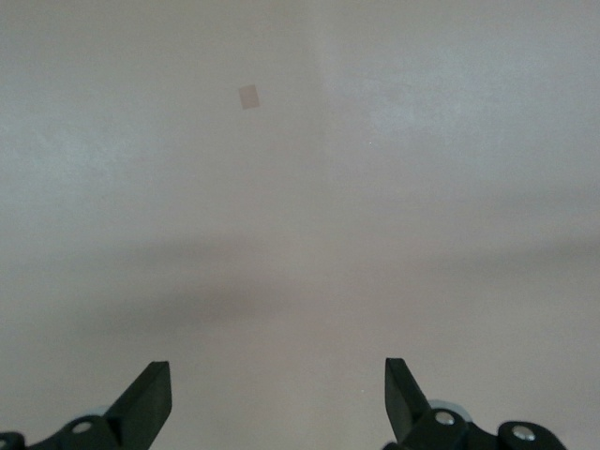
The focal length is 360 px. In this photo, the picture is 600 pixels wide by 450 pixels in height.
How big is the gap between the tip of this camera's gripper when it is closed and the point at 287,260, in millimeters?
368

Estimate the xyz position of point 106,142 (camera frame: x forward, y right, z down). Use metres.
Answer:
(0.501, -0.273, -0.120)

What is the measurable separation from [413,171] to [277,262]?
0.235 m

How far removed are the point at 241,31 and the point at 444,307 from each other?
1.591 feet

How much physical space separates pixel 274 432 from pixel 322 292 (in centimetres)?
24.7

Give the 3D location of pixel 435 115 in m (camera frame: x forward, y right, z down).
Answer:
(0.498, 0.182, -0.156)

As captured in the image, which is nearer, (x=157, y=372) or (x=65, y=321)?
(x=157, y=372)

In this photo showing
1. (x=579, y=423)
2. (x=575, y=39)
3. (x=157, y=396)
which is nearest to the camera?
(x=157, y=396)

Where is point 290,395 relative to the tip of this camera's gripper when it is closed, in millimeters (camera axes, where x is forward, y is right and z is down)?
(403, -10, 198)

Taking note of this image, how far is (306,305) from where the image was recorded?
543 millimetres

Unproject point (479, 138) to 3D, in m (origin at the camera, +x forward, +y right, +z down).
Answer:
(0.503, 0.246, -0.127)

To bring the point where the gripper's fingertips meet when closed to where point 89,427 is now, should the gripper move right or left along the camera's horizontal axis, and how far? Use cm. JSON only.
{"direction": "left", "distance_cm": 5.1}

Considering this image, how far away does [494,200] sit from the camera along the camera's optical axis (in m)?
0.518

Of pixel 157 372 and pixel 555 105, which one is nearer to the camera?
pixel 157 372

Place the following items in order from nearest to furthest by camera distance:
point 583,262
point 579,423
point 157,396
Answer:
point 157,396 < point 583,262 < point 579,423

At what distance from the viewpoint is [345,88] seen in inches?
19.35

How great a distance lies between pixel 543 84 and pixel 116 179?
1.984 ft

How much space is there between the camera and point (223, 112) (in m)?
0.496

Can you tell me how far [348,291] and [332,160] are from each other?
192 mm

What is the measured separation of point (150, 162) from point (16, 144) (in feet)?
0.610

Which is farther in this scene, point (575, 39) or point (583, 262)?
point (583, 262)

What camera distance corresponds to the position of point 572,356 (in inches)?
22.00

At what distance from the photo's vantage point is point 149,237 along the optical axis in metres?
0.524

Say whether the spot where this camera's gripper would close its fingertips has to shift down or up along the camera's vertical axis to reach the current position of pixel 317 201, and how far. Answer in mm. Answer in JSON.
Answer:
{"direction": "up", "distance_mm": 102}

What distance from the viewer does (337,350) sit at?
55.6 cm

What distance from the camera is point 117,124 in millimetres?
497

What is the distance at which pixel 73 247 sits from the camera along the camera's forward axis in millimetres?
525
